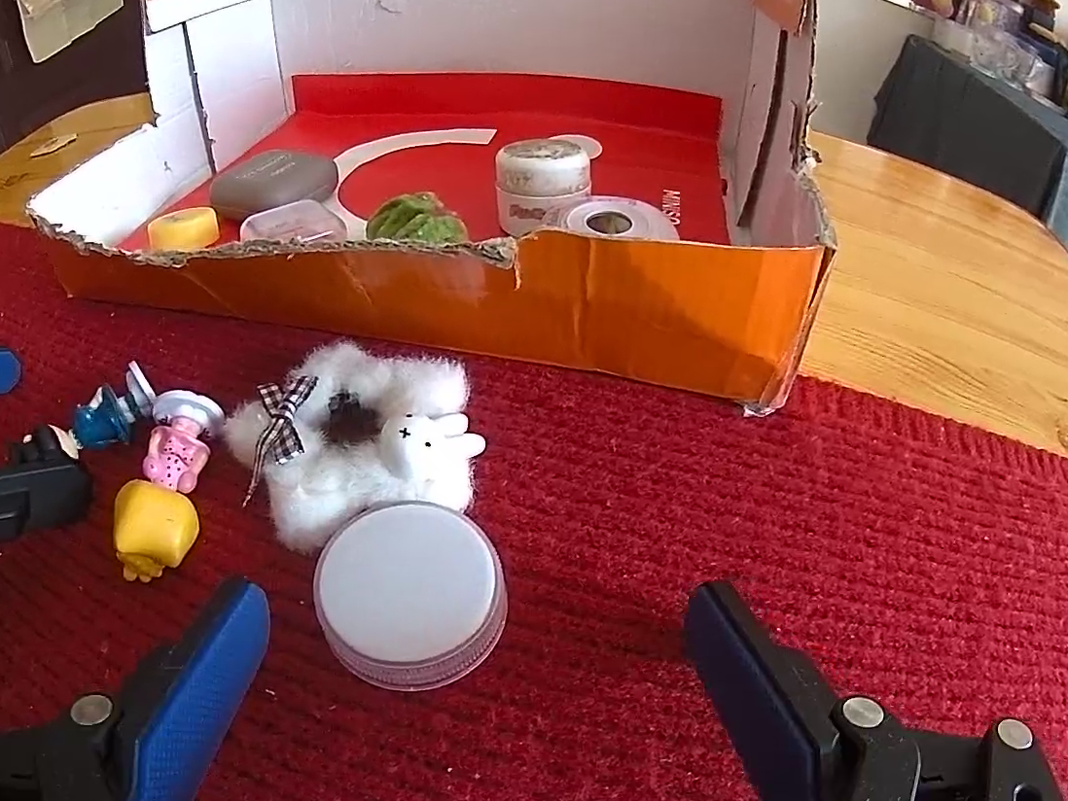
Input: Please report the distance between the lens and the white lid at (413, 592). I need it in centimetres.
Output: 10.7 centimetres, roughly.
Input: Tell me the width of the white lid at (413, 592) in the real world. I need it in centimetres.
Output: Approximately 3.6 centimetres.
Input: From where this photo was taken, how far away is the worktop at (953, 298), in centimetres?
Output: 20.4 centimetres from the camera.
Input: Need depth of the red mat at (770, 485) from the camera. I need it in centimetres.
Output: It's 13.8 centimetres away.
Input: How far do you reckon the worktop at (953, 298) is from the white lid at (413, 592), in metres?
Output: Best guess: 0.264 metres.
